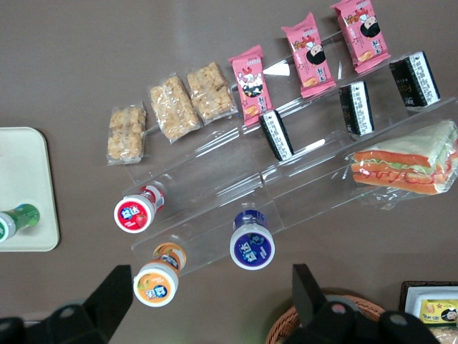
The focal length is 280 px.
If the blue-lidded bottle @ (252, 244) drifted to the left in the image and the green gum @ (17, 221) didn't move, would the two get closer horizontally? yes
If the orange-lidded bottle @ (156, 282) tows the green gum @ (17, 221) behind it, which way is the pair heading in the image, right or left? right
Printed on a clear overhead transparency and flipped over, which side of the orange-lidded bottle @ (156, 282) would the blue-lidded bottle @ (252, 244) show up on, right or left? left
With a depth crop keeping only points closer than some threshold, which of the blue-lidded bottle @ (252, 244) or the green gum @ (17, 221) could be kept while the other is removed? the blue-lidded bottle
